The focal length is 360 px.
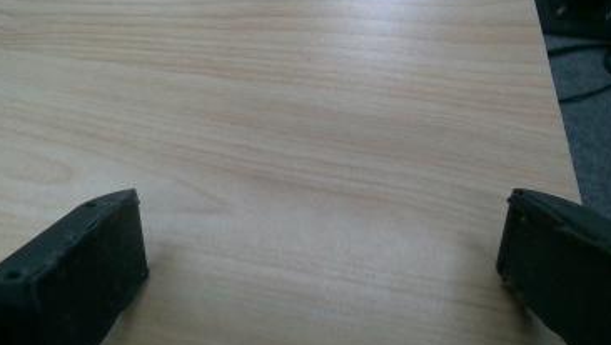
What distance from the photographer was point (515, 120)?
124 millimetres

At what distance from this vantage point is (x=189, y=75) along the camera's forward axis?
5.21 inches

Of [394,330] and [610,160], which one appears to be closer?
[394,330]

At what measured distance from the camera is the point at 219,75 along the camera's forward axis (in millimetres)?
132

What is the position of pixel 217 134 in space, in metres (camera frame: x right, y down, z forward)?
(-0.029, -0.013, 0.119)

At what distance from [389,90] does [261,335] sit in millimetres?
91

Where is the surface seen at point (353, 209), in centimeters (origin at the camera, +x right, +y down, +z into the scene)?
(1.4, 1.1, 10.6)

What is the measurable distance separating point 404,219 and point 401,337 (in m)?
0.032

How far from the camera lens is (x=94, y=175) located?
0.361ft

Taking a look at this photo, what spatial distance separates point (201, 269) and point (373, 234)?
48mm

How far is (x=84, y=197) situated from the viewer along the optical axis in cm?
10.6

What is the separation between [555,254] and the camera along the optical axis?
7.0 centimetres

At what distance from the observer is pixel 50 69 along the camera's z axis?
0.132m

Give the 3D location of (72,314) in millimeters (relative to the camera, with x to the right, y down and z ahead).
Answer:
(-40, 24, 59)

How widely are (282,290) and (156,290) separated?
0.110 feet

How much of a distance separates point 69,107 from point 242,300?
0.093 meters

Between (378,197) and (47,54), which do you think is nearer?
(378,197)

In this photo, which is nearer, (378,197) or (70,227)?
(70,227)

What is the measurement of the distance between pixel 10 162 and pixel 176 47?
6.9 cm

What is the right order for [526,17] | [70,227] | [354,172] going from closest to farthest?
[70,227] → [354,172] → [526,17]

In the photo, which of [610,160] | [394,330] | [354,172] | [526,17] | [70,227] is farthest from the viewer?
[610,160]

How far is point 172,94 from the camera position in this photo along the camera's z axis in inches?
5.02

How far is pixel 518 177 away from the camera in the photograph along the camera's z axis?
0.371 ft
